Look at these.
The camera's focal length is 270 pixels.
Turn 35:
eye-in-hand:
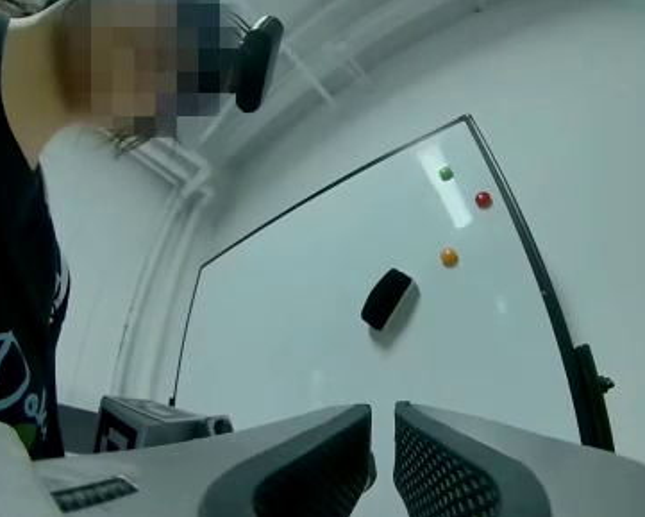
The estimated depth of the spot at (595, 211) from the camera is 51.5 cm.
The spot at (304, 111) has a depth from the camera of 220.3 cm.
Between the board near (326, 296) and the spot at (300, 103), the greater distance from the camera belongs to the spot at (300, 103).
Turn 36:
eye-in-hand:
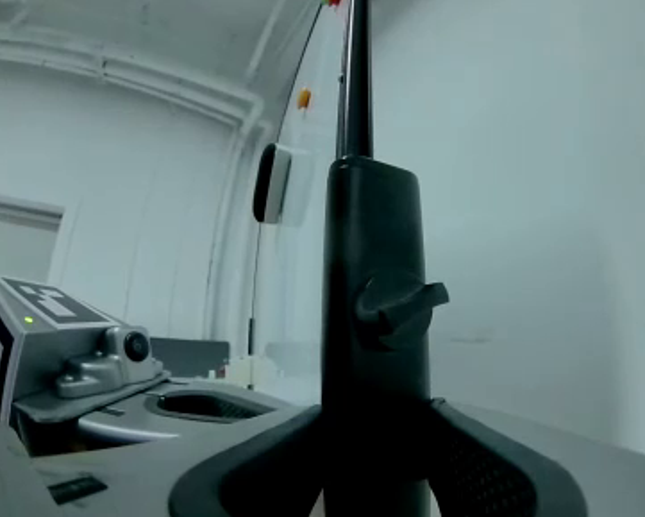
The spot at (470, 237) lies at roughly 63.0 cm from the camera.
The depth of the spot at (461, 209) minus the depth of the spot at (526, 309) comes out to 20.0 cm.
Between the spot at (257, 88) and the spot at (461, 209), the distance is 227.8 cm.
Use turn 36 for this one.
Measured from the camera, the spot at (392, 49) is 116.4 cm away.
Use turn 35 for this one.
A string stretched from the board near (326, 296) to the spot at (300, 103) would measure 209.4 cm.
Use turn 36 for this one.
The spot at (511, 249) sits 52.4 cm from the camera.
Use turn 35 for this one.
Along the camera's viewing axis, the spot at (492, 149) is 84.0 cm out.
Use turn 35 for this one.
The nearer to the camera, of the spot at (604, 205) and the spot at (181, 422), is the spot at (181, 422).
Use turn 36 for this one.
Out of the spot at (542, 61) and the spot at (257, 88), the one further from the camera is the spot at (257, 88).
